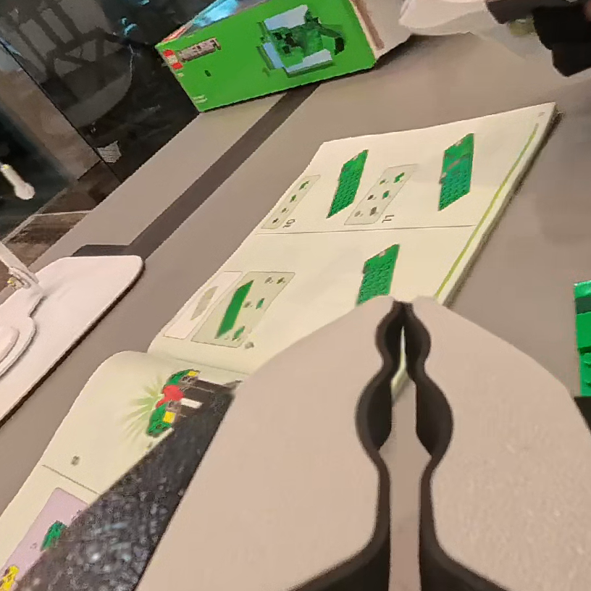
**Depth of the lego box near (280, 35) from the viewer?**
21.6in

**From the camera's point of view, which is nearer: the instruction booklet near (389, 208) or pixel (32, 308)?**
The instruction booklet near (389, 208)

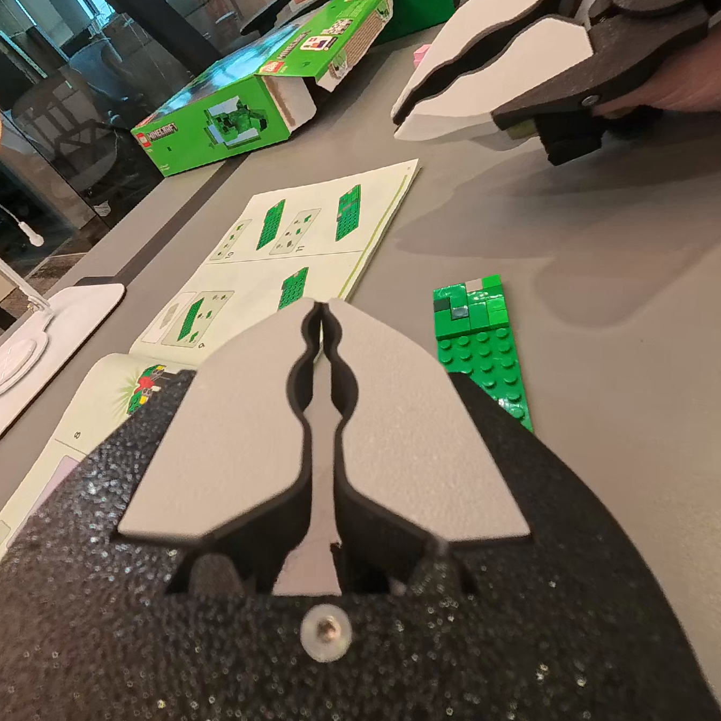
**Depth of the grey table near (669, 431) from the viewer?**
5.9in

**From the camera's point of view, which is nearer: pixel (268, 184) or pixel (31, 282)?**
Pixel (268, 184)

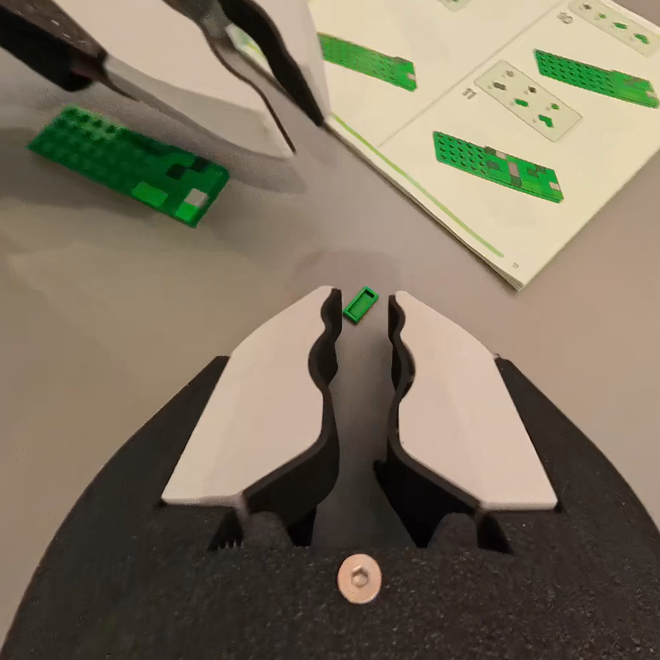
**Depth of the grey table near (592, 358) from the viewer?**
5.8in

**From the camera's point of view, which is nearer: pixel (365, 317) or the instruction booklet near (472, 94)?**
Pixel (365, 317)

